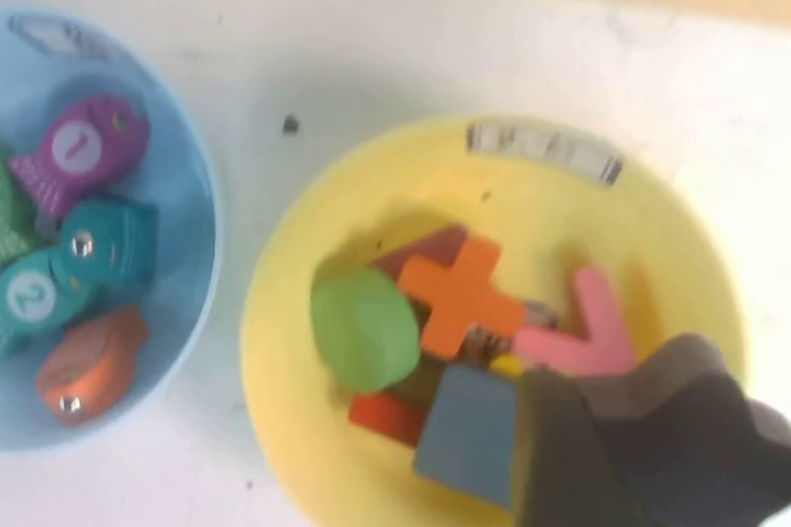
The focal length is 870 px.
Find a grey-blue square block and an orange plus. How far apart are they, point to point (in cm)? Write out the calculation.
Grey-blue square block: at (468, 437), depth ≈ 22.7 cm
Orange plus: at (459, 293), depth ≈ 23.4 cm
Difference in the image plane ≈ 3.7 cm
Depth difference = 23.4 - 22.7 = 0.7 cm
Distance = √(difference in the image plane² + depth difference²) = √(3.7² + 0.7²) = 3.8 cm
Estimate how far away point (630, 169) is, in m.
0.207
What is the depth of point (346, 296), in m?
0.237
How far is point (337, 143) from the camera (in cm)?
26.4
